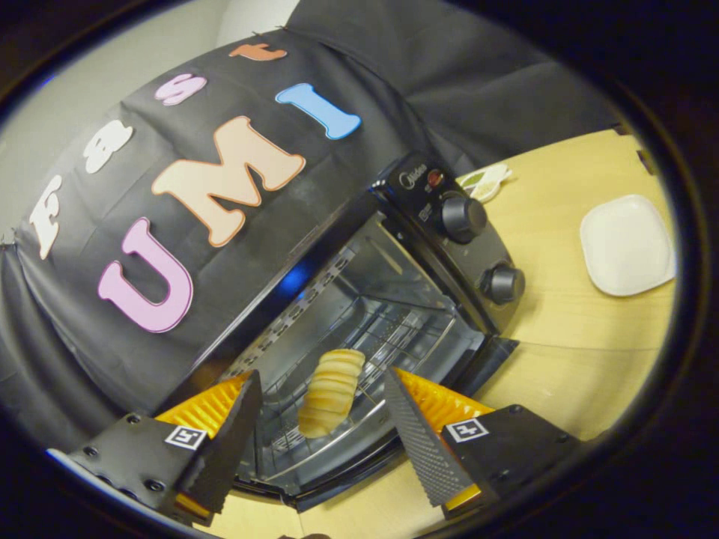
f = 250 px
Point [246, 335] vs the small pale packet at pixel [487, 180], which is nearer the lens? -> point [246, 335]
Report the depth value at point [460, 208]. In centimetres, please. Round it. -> 15 cm
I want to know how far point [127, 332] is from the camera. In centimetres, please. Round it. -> 42 cm
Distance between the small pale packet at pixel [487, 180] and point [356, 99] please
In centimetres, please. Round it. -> 57 cm
